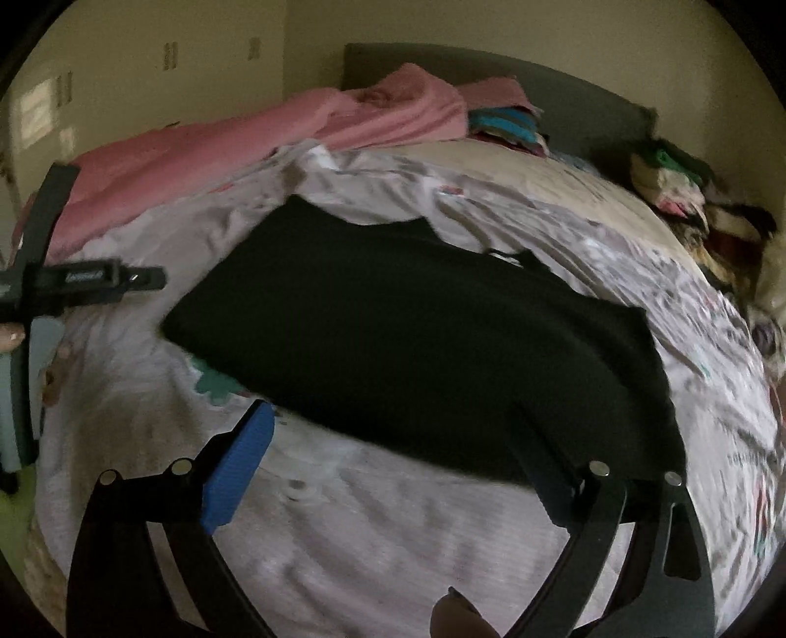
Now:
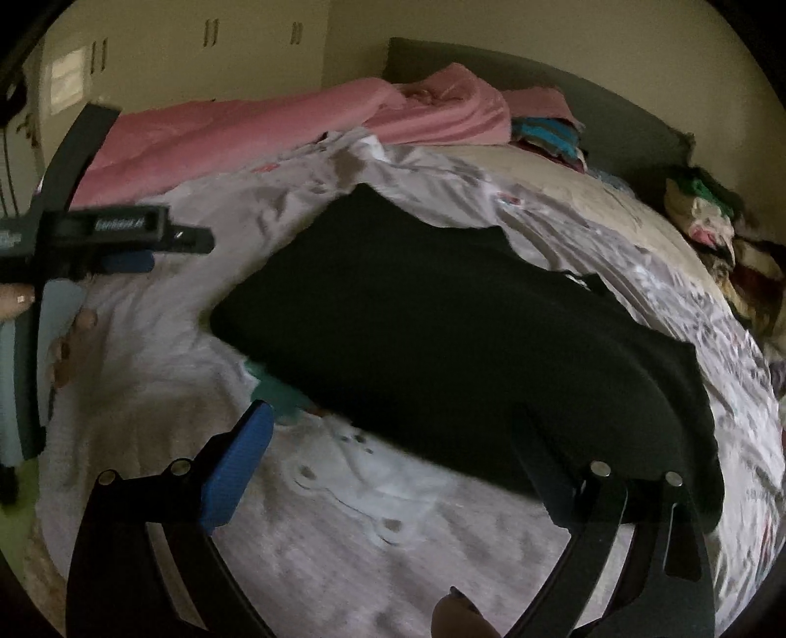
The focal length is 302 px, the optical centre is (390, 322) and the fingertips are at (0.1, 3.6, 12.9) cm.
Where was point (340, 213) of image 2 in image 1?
[273, 224]
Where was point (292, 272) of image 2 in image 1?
[228, 280]
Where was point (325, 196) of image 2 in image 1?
[264, 210]
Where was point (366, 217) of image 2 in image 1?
[296, 224]
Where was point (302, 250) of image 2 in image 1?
[241, 260]
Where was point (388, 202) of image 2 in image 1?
[318, 209]
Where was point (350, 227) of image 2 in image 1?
[281, 235]
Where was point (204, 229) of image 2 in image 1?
[155, 268]
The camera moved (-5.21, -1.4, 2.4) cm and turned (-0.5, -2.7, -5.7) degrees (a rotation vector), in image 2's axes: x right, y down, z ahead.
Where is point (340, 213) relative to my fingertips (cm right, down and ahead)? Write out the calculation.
In image 1: (273, 224)
Lens distortion: too large to triangulate
Estimated depth: about 27.8 cm
Right of the camera: about -4.9 cm
Down from the camera: about -10.6 cm
Offset = (right, down, depth) - fingertips = (-4.9, -10.6, 27.8) - (0.1, 3.6, 12.9) = (-5.0, -14.2, 14.9) cm
Between the fingers? no
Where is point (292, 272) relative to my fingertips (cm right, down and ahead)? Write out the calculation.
In image 1: (228, 280)
Lens distortion: too large to triangulate
Estimated depth: about 21.5 cm
Right of the camera: about -7.3 cm
Down from the camera: about -3.7 cm
Offset = (right, down, depth) - fingertips = (-7.3, -3.7, 21.5) - (0.1, 3.6, 12.9) = (-7.4, -7.3, 8.6) cm
Between the fingers? no
